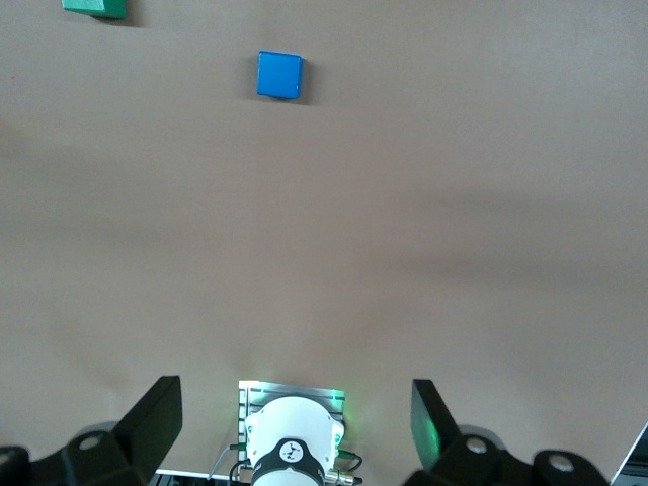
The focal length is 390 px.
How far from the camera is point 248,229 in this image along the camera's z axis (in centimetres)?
60.1

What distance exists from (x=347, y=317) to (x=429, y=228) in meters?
0.201

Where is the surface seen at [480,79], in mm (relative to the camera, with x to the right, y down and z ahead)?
(202, -217, 511)

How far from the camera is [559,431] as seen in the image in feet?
2.458

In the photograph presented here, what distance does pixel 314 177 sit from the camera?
568mm

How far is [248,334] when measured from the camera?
0.677 m

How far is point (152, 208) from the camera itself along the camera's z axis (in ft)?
1.938

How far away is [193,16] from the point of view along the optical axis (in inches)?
19.31

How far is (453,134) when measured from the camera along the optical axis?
1.767 ft

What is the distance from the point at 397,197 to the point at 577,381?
487 millimetres

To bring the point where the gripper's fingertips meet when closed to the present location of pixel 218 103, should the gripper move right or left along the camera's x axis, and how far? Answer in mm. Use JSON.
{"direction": "left", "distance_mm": 136}

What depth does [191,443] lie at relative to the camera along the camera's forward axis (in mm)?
783

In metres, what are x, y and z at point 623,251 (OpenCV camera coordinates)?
(0.459, 0.011, 0.601)

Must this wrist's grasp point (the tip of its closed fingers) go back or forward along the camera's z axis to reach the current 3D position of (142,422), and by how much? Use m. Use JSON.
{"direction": "back", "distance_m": 0.047}

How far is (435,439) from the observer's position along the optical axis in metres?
0.116

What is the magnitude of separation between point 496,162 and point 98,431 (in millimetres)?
563

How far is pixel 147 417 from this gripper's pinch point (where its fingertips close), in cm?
6.2

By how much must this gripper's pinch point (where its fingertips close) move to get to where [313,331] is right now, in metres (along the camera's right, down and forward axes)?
(-0.012, 0.089, 0.507)

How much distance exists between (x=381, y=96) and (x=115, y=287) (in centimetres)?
51.5

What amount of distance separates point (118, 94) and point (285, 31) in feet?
0.792

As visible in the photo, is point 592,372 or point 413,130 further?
point 592,372

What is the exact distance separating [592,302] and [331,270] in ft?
1.418

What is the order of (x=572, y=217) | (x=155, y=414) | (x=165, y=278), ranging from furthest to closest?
(x=165, y=278)
(x=572, y=217)
(x=155, y=414)

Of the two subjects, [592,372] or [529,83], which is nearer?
[529,83]

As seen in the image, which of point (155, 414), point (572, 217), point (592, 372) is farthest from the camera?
point (592, 372)

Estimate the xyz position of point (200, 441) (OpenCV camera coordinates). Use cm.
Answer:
(-25.2, 39.7, 78.2)

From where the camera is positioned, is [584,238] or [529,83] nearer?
[529,83]
